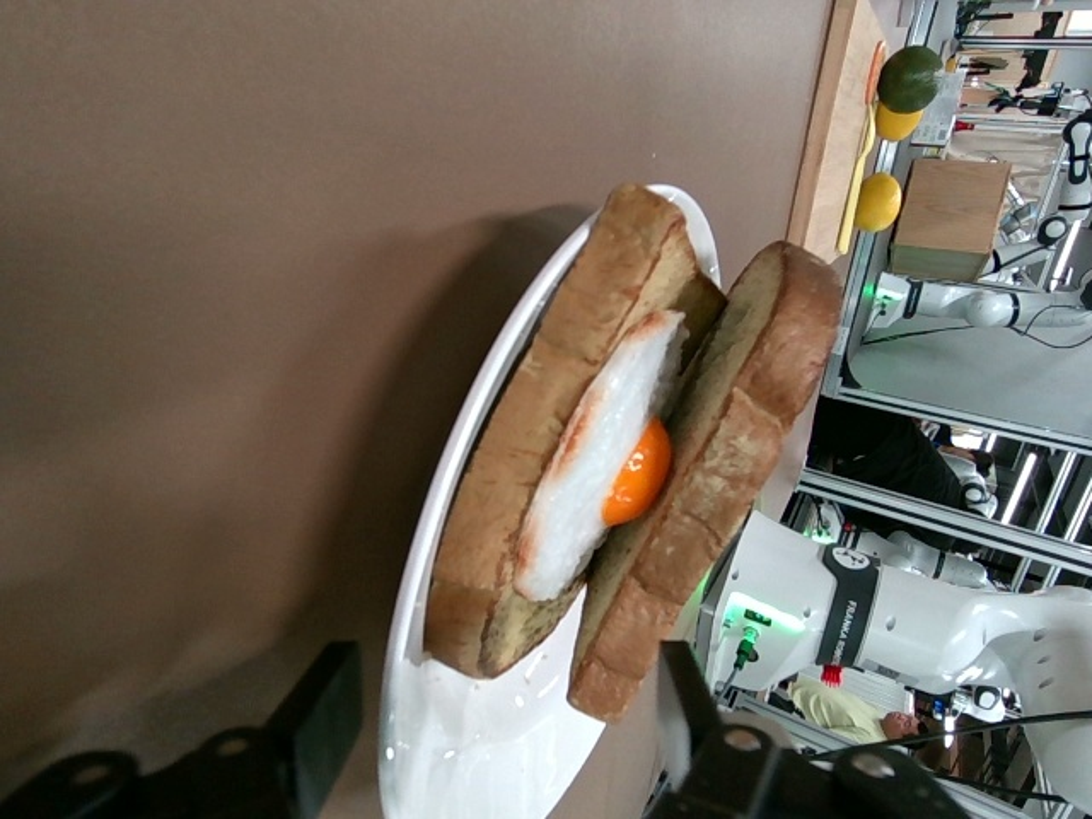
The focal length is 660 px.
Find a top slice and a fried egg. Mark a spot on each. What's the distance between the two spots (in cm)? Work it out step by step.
Top slice: pixel (751, 393), depth ≈ 16.2 cm
Fried egg: pixel (635, 471), depth ≈ 17.2 cm
Difference in the image plane ≈ 3.4 cm
Depth difference = 17.2 - 16.2 = 1.0 cm
Total distance = √(difference in the image plane² + depth difference²) = √(3.4² + 1.0²) = 3.5 cm
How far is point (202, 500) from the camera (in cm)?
12.0
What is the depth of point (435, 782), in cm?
18.0
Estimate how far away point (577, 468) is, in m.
0.151
